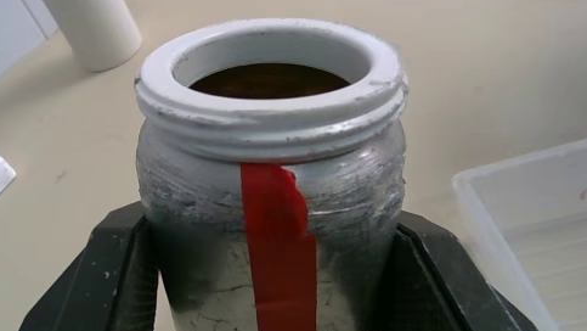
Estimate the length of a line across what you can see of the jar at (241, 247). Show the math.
Physical size ≈ 3.8 cm
Endpoints: (154, 247), (389, 247)
Size in the image = 389 - 154 = 235 px
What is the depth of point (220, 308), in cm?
7.7
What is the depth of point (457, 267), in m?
0.069
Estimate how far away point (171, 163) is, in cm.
6.9
